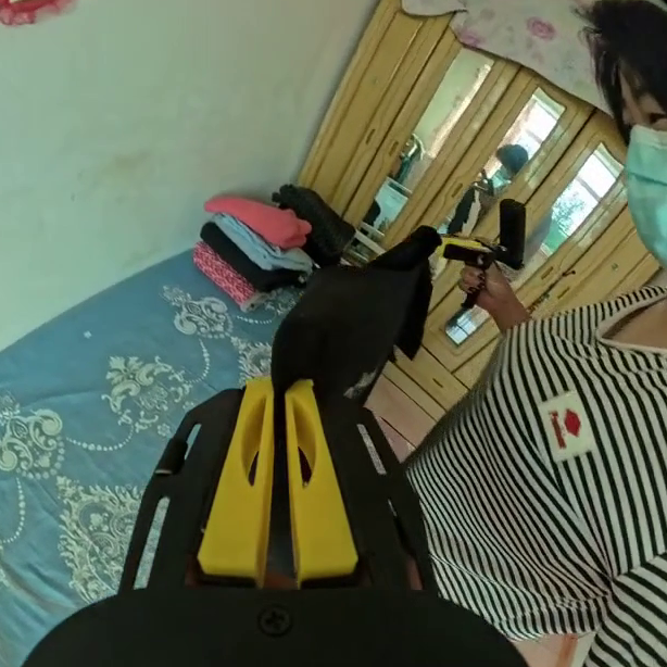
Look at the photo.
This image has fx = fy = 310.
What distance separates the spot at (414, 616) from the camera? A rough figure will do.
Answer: 0.04 m
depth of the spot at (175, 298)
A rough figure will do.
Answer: 1.09 m
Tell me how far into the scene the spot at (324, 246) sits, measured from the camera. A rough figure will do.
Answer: 1.42 m
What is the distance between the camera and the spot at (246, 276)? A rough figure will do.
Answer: 1.21 m
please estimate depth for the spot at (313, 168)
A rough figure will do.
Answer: 1.66 m
